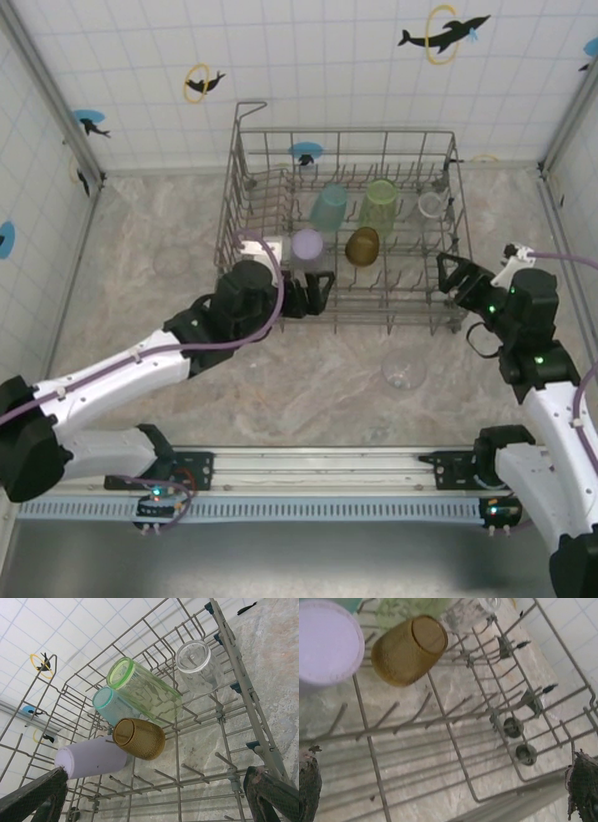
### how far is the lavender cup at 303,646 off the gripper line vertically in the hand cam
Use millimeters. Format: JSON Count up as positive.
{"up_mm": 14}

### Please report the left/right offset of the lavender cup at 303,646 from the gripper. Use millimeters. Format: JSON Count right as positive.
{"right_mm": -94}

